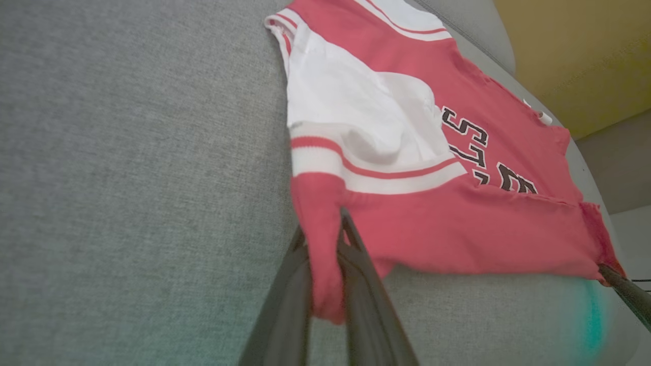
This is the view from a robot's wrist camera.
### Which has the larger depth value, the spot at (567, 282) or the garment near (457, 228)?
the spot at (567, 282)

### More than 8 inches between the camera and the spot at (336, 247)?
no

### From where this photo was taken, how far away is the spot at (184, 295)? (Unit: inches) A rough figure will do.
around 4 inches

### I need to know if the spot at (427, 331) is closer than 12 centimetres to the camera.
no

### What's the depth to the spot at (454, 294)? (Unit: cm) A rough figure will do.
around 17 centimetres

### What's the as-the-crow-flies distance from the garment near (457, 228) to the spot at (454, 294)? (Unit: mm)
around 46 millimetres

